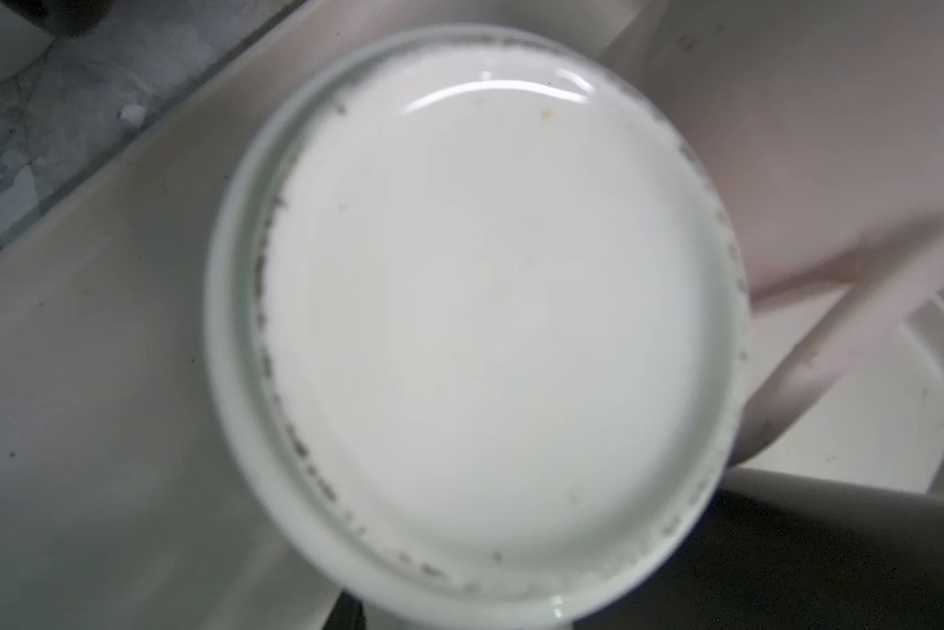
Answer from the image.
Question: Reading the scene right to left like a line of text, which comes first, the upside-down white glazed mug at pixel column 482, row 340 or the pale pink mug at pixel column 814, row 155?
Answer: the pale pink mug

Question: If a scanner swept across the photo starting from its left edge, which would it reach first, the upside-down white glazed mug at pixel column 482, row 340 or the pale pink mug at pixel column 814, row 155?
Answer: the upside-down white glazed mug

